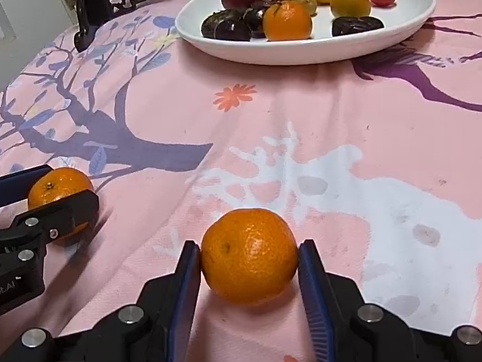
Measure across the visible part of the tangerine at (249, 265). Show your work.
Real size: about 3.6 cm
Edges: (249, 209), (249, 305)
Apparent size = 305 - 209 = 96 px
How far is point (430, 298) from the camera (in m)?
0.120
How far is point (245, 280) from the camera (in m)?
0.111
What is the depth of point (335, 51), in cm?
21.7
